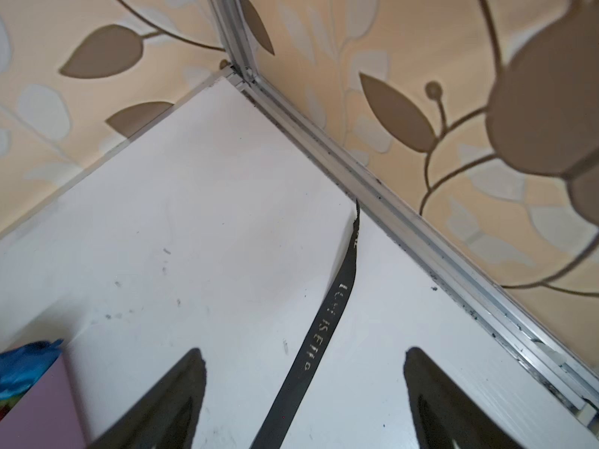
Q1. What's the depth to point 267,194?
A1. 34.7 centimeters

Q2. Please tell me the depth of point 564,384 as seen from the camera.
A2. 24.9 centimeters

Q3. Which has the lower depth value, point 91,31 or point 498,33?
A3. point 498,33

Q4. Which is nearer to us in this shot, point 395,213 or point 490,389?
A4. point 490,389

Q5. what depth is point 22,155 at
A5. 36.8 centimeters

